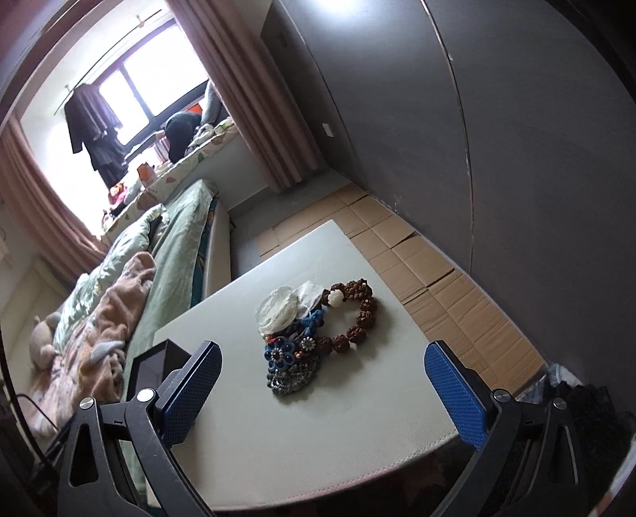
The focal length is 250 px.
What depth does the camera see the surface at (183, 119) at, in cm?
149.8 cm

Which lies at the greater depth: the surface at (373, 357) or the surface at (169, 384)?
the surface at (373, 357)

Camera distance of the surface at (157, 208), in cm?
101.7 cm

depth from camera for the surface at (273, 184)
[cm]
158.4 cm

Would the surface at (371, 242) be more than 50 cm from the camera in this shot? (yes/no)
yes

How far is it from the surface at (157, 208) over to the surface at (183, 119), in cm?
110.7 cm

